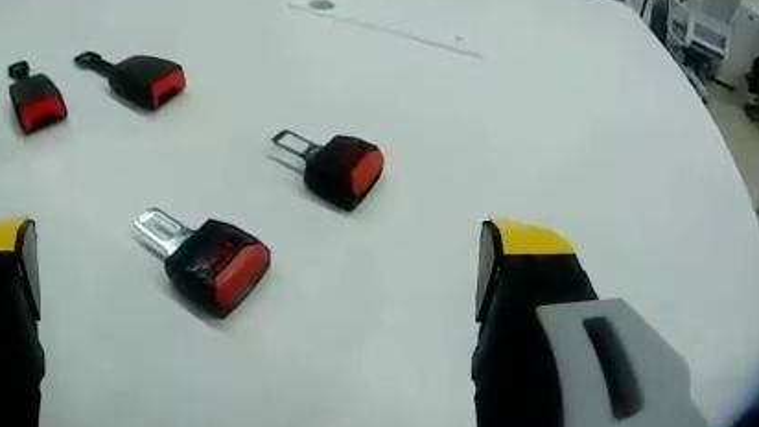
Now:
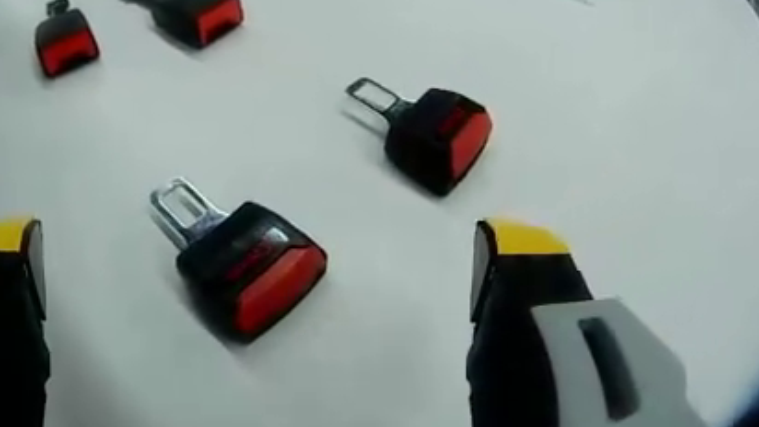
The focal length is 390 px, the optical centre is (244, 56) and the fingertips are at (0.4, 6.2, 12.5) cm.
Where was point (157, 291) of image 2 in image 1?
[148, 289]
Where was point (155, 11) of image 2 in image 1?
[111, 79]
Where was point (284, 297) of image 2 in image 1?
[245, 280]
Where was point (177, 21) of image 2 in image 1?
[132, 87]
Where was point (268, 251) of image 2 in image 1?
[230, 248]
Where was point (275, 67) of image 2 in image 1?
[214, 124]
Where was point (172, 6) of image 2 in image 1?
[126, 74]
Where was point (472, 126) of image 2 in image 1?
[367, 160]
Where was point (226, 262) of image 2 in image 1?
[201, 258]
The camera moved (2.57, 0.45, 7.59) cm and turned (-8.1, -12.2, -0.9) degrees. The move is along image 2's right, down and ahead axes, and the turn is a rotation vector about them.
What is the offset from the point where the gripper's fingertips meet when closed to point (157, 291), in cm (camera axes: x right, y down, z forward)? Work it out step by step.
Same point in image 1: (148, 289)
Lens distortion: too large to triangulate
Depth by eye ≈ 15.2 cm
Right of the camera ≈ -4.0 cm
Down from the camera ≈ 10.8 cm
Offset = (right, down, depth) − fingertips = (-4.0, 10.8, 15.2) − (0.4, 6.2, 12.5) = (-4.4, 4.6, 2.7) cm
Would the fingertips close on that exact spot? no
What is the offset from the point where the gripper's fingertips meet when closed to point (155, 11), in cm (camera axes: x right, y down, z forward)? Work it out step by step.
Same point in image 1: (111, 79)
Lens distortion: too large to triangulate
Depth by eye ≈ 32.7 cm
Right of the camera = (x − centre x) × depth / focal length = (155 − 244) × 32.7 / 390 = -7.5 cm
Down from the camera = (y − centre y) × depth / focal length = (11 − 56) × 32.7 / 390 = -3.8 cm
Offset = (right, down, depth) − fingertips = (-7.5, -3.8, 32.7) − (0.4, 6.2, 12.5) = (-7.9, -10.0, 20.2) cm
Would the fingertips close on that exact spot? no
